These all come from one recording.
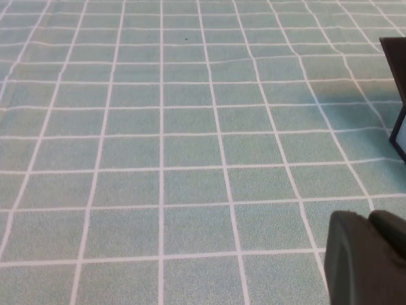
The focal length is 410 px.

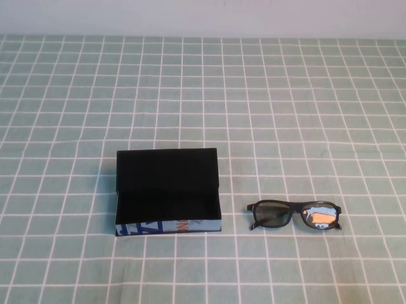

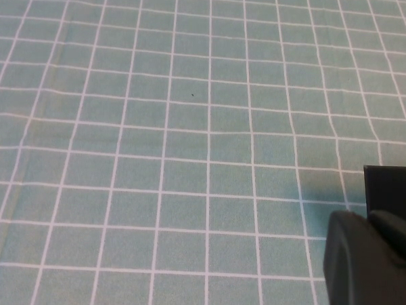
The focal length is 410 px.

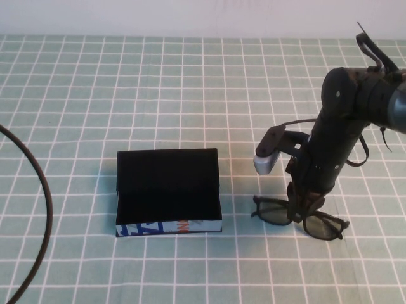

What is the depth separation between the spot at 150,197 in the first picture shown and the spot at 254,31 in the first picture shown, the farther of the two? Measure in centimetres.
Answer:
About 19.5 cm
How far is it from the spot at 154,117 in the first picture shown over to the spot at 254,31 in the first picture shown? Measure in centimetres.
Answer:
About 19.8 cm
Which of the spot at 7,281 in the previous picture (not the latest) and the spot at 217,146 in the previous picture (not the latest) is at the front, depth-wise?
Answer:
The spot at 7,281 in the previous picture (not the latest)
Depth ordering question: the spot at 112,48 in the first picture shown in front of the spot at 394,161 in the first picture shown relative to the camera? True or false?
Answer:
False
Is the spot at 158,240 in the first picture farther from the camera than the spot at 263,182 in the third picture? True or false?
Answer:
False
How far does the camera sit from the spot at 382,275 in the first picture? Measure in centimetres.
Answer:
About 7.9 cm
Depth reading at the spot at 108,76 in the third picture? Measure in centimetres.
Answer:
About 50.0 cm
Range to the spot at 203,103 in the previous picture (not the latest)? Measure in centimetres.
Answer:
About 48.5 cm
